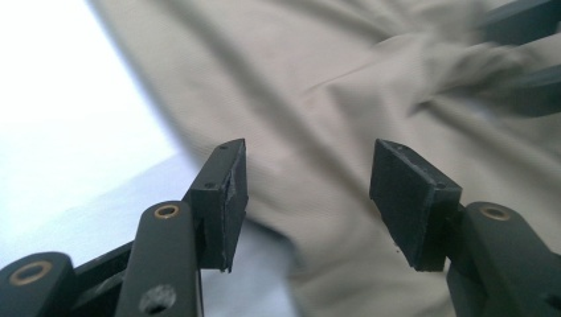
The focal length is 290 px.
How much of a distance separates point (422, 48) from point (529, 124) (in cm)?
7.5

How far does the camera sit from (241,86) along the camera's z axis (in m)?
0.132

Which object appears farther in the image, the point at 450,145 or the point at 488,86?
the point at 488,86

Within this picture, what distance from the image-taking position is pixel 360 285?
9.8cm

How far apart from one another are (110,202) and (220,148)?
49mm

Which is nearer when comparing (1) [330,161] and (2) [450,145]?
(1) [330,161]

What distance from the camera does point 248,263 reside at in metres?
0.108

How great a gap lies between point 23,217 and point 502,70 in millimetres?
238

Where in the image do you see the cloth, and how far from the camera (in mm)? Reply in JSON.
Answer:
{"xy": [318, 79], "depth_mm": 147}

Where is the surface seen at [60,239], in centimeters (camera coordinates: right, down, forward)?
(-7.7, 2.8, 9.9)

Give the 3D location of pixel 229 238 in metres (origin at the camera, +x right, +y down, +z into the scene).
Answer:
(-0.014, 0.022, 0.078)

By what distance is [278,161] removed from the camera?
113 mm

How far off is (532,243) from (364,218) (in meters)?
0.056

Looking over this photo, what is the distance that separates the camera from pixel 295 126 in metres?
0.124

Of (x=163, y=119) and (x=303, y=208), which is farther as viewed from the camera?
(x=163, y=119)

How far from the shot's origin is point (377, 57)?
16.3 cm

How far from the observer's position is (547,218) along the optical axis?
0.132 m

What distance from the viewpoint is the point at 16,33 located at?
0.129 metres
